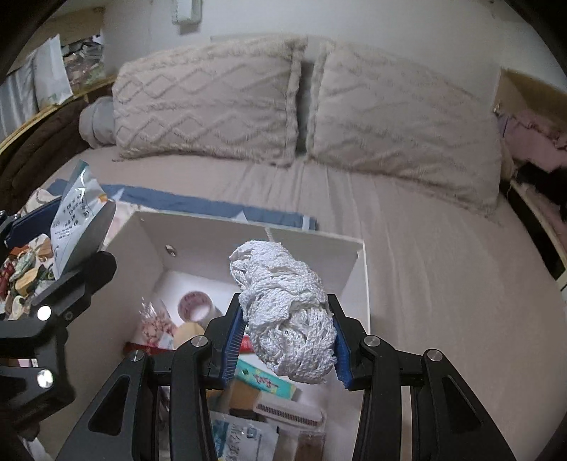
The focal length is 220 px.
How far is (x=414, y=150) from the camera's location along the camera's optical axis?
1.516 ft

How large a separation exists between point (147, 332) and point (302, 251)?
0.682 feet

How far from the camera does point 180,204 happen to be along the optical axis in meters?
0.38

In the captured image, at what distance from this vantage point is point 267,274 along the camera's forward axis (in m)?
0.10

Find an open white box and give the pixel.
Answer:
[354,270]

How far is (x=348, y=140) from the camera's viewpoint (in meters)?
0.48

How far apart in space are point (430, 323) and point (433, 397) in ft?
0.92

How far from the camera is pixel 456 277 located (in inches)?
12.36

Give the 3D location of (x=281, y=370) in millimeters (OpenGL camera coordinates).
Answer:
(-2, -51, -78)

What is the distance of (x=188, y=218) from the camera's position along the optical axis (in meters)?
0.21

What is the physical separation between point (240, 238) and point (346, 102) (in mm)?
450

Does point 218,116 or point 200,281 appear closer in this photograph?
point 200,281

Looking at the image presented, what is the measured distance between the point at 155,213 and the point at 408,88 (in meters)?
0.63

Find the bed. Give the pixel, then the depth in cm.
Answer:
(443,284), 30.6 cm

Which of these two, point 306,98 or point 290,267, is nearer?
point 290,267

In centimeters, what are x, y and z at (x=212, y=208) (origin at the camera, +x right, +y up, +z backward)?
(-13.2, 6.4, -37.5)

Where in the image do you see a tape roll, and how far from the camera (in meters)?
(195, 307), 0.230 meters

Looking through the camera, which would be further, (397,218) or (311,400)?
(397,218)

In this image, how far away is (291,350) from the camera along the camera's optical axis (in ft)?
0.25

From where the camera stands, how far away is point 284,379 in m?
0.20
